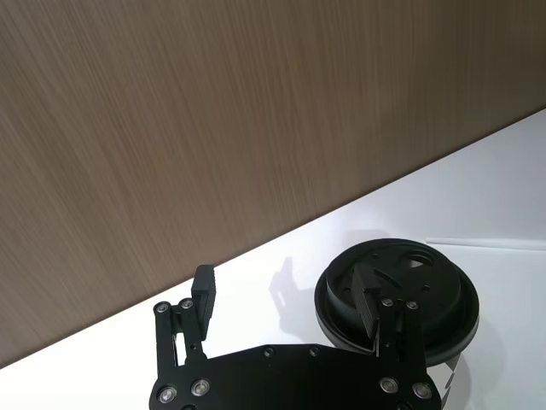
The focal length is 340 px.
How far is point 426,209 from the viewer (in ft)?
1.385

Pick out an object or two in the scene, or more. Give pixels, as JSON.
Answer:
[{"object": "cup", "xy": [397, 295]}]

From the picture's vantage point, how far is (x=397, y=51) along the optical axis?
423mm

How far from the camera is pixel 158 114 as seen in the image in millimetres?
331

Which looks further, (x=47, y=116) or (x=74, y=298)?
(x=74, y=298)

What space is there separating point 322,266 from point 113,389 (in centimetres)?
23.5

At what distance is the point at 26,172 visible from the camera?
301mm

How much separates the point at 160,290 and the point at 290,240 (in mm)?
171

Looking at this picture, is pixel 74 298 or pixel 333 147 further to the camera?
pixel 333 147

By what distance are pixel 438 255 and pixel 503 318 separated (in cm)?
13.4

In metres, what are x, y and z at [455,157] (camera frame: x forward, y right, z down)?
(0.520, 0.286, -0.076)

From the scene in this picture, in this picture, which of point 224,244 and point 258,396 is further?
point 224,244

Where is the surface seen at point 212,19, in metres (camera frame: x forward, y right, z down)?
(0.321, -0.057, -0.180)

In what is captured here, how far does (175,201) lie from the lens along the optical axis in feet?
1.219

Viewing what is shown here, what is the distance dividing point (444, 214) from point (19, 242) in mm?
462

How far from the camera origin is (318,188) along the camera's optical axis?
45.2 centimetres

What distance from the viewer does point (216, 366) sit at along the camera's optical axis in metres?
0.117

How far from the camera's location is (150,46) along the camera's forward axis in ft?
1.007
